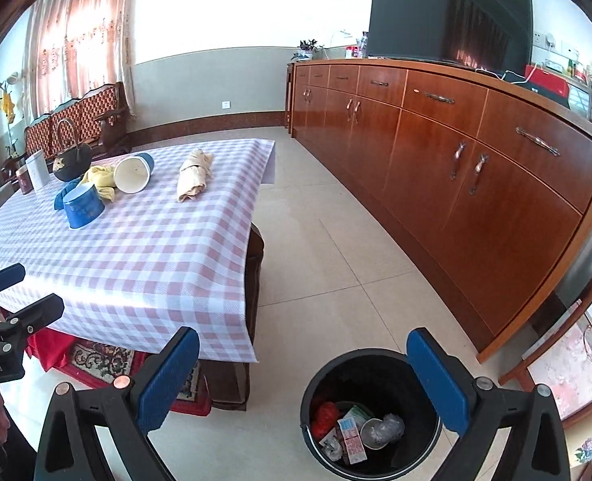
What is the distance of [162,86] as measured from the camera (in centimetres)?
201.0

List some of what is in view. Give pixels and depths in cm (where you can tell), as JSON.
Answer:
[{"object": "black trash bin", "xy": [370, 412], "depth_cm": 48.4}, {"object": "long wooden sideboard", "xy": [441, 148], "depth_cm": 68.8}, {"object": "pink floral box", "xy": [574, 366]}]

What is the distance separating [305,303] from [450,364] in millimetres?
723

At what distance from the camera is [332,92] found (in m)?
1.340

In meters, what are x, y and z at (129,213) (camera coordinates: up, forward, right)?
(0.048, 0.329, -0.265)

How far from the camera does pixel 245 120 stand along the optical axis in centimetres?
255.1

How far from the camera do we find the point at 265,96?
2425 millimetres

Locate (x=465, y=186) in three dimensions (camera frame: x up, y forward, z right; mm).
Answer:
(175, 622, 518)

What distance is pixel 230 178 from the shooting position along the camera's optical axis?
1.340 ft

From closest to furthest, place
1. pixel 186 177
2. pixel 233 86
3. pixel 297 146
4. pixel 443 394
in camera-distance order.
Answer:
pixel 443 394
pixel 186 177
pixel 297 146
pixel 233 86

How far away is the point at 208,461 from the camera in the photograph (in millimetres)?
375

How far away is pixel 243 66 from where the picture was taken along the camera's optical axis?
2138 millimetres

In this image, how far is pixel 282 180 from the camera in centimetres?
148.7

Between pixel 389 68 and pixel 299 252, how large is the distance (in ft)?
2.893

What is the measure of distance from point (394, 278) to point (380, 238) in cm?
24.8

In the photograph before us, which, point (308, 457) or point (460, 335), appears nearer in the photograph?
point (308, 457)

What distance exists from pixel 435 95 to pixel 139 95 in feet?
9.168

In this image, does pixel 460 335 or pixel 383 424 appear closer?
pixel 383 424
